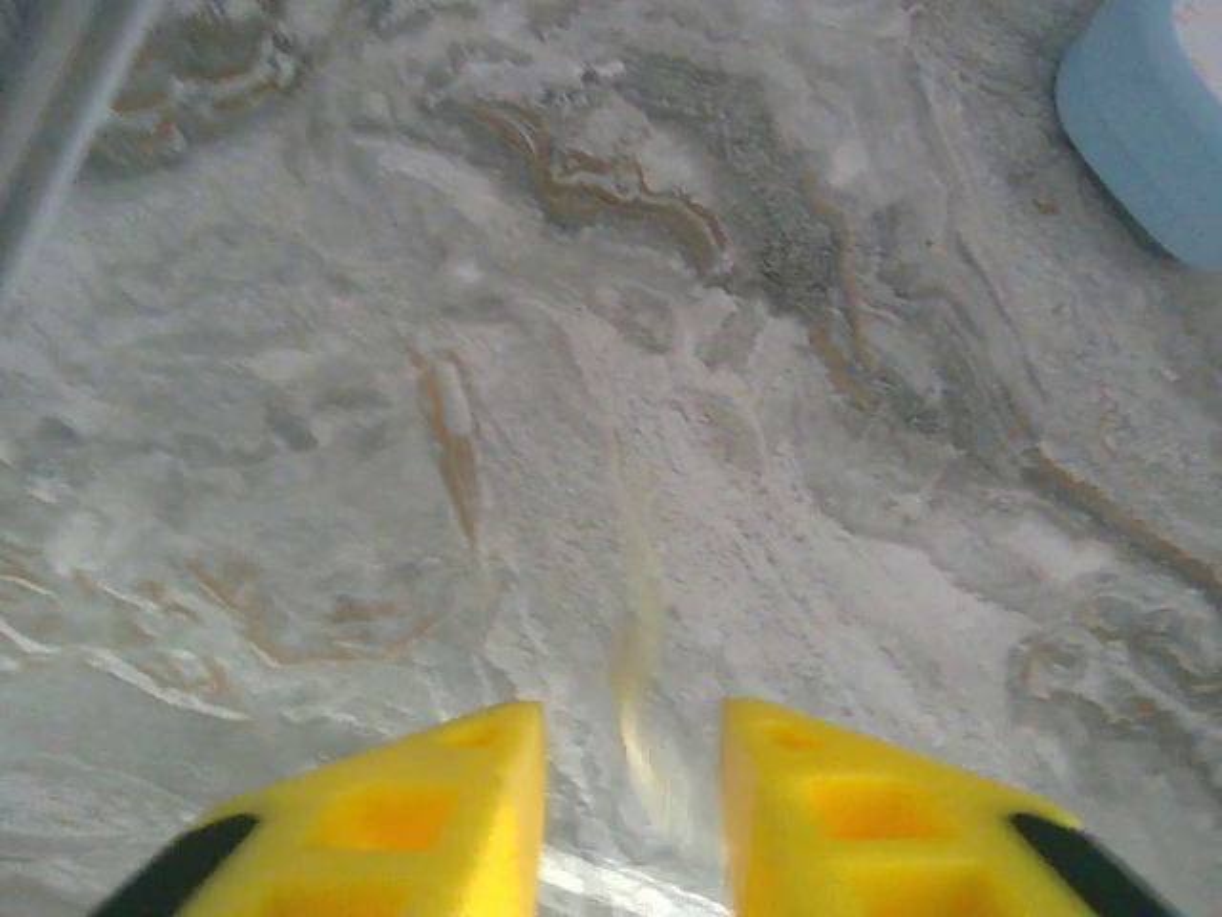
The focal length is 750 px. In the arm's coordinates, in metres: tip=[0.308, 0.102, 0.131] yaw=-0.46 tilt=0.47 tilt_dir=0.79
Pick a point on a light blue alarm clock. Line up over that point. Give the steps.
Light blue alarm clock: pixel (1138, 85)
Going straight down, the gripper lands at: (564, 583)
Gap right in the picture ≈ 0.149 m
Gap up in the picture ≈ 0.133 m
Picture right, in the arm's axes = (cos(yaw), sin(yaw)) = (cos(-0.46), sin(-0.46)) = (0.896, -0.444)
Picture up, in the arm's axes = (-sin(yaw), cos(yaw)) = (0.444, 0.896)
Move = gap right · picture right + gap up · picture up = 0.149 · (0.896, -0.444) + 0.133 · (0.444, 0.896) = (0.193, 0.053) m
Goal = tip + move = (0.308, 0.102) + (0.193, 0.053) = (0.501, 0.155) m
Distance to move = √(0.193² + 0.053²) = 0.200 m
Lined up to begin with (within 0.02 m)? 0.200 ≥ 0.02, so no
